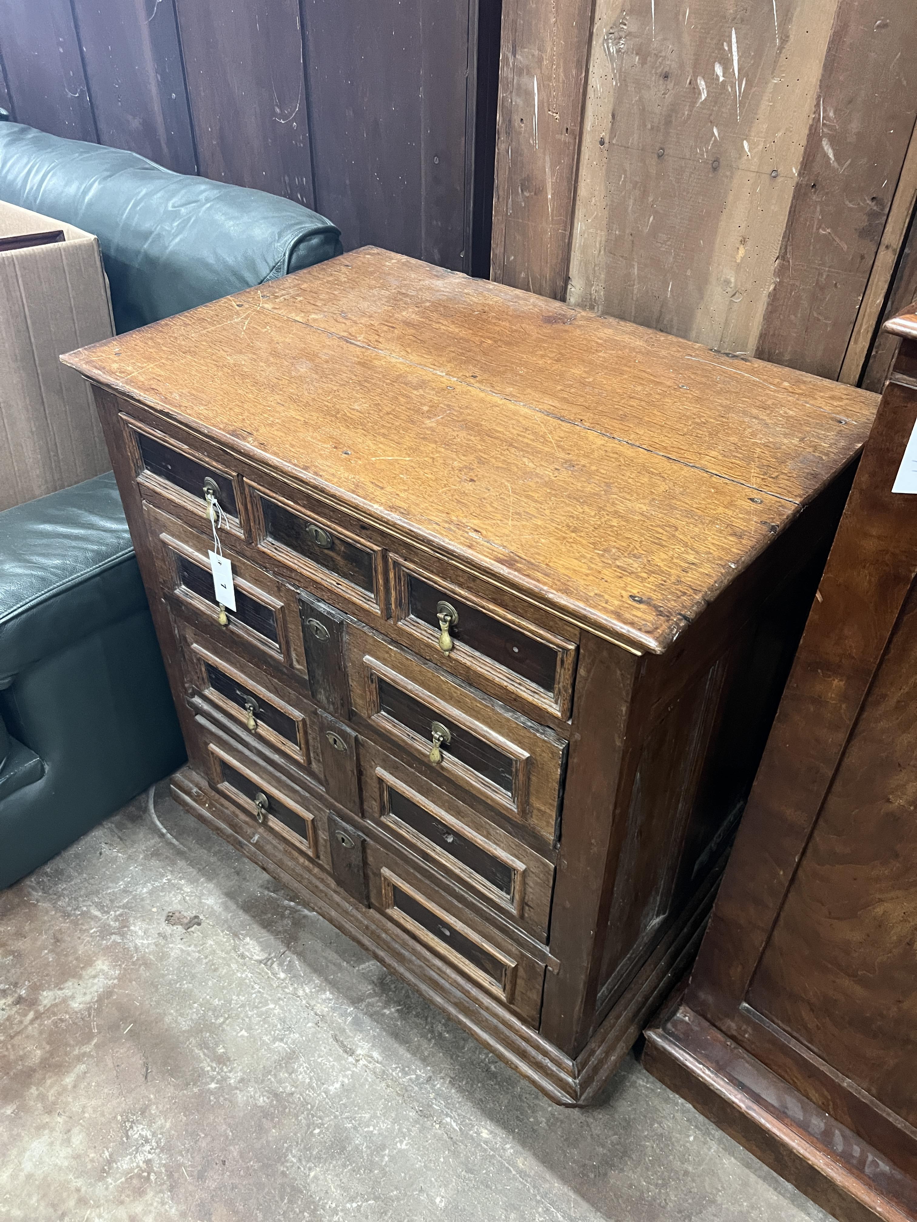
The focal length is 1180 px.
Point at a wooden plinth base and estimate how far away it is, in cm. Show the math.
Location: (454, 986)
Edges: (171, 788), (633, 1038)
Apparent size = sqrt((633 - 171)**2 + (1038 - 788)**2) = 525 px
Real size ~ 86.4 cm
Distance = focal length * real size / apparent size = 1180 * 86.4 / 525 = 194.2 cm
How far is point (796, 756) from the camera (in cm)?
148.0
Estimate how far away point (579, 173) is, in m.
1.804
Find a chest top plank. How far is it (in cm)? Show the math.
Location: (504, 430)
Edges: (70, 357), (810, 498)
Apparent size = sqrt((810 - 70)**2 + (498 - 357)**2) = 753 px
Real size ~ 99.0 cm
Distance = focal length * real size / apparent size = 1180 * 99.0 / 753 = 155.1 cm
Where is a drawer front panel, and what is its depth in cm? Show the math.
Location: (456, 731)
Edges: (346, 653), (556, 802)
Apparent size = sqrt((556 - 346)**2 + (802 - 653)**2) = 257 px
Real size ~ 34.2 cm
Distance = focal length * real size / apparent size = 1180 * 34.2 / 257 = 157.0 cm
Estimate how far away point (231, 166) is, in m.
2.372
